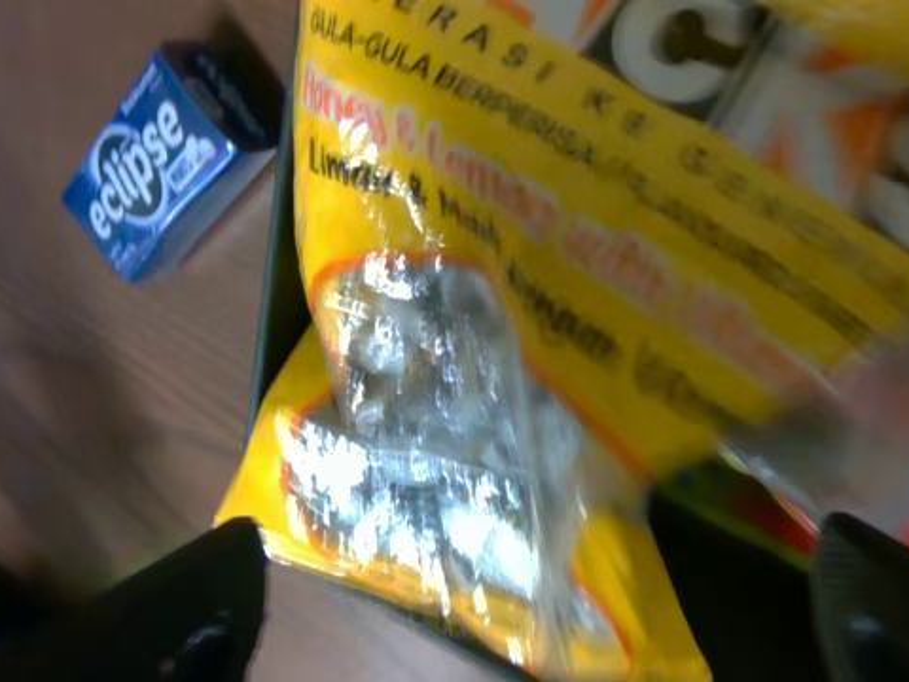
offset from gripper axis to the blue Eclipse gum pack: 103 millimetres left; 46 millimetres up
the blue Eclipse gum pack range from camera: 179 millimetres
